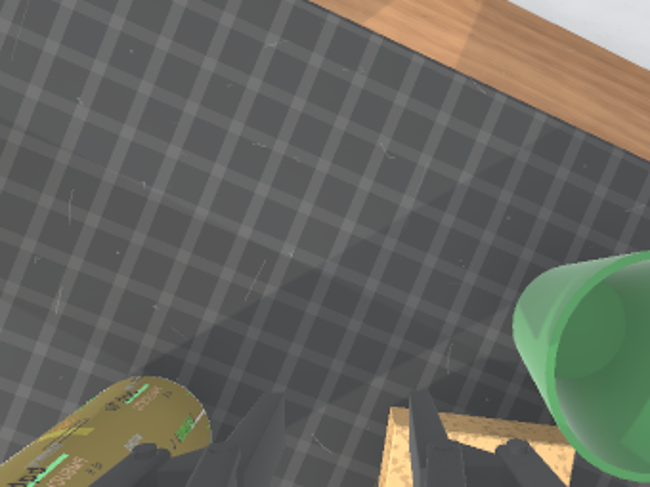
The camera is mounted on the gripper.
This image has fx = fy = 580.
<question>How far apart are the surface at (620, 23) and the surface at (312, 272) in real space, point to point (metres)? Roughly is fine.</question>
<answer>about 0.73 meters</answer>
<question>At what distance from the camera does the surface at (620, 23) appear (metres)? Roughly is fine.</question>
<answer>about 0.76 meters</answer>
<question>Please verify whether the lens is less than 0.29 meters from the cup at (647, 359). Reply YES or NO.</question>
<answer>YES</answer>
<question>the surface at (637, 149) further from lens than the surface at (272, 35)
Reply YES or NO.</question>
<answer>YES</answer>
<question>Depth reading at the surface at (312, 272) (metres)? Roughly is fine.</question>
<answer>about 0.25 meters</answer>
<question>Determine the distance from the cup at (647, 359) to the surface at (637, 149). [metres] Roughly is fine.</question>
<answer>about 0.75 meters</answer>
